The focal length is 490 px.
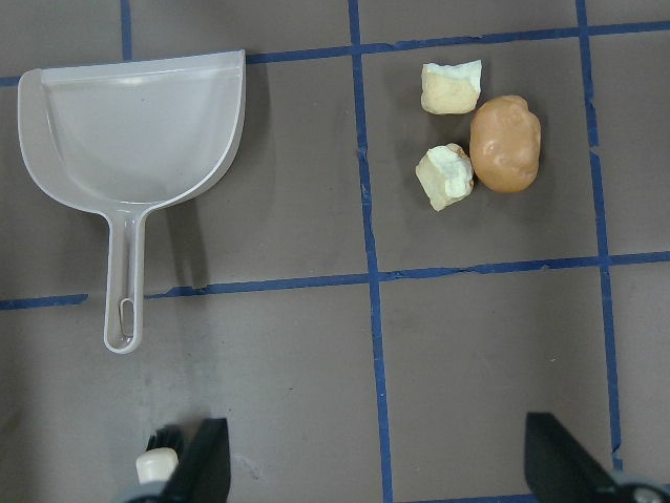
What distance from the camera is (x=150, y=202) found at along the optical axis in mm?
513

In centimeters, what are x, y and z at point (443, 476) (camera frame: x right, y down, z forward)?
(11.2, 23.3, 50.2)

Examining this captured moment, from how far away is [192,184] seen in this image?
511 millimetres

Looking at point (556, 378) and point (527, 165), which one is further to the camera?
point (556, 378)

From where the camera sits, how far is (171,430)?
1.682ft

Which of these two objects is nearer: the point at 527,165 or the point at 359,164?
the point at 527,165

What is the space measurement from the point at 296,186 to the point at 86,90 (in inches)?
9.59

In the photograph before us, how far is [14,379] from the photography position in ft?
1.706

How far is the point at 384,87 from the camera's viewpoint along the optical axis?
0.507 m

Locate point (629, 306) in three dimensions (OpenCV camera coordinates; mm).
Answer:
(304, 56, 496)

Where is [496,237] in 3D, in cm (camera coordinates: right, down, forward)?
(16.7, -1.4, 50.2)

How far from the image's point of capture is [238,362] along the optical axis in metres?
0.511

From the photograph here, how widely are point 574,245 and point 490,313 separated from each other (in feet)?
0.367

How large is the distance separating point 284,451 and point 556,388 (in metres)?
0.289

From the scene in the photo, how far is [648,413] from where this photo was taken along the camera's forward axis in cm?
49.4

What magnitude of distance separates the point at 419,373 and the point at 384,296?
0.286 ft

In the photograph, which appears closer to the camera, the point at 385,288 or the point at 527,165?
the point at 527,165

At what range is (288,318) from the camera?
0.509m

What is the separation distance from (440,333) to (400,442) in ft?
0.395

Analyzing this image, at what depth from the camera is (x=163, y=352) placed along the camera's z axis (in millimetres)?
514

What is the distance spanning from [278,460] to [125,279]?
241 mm
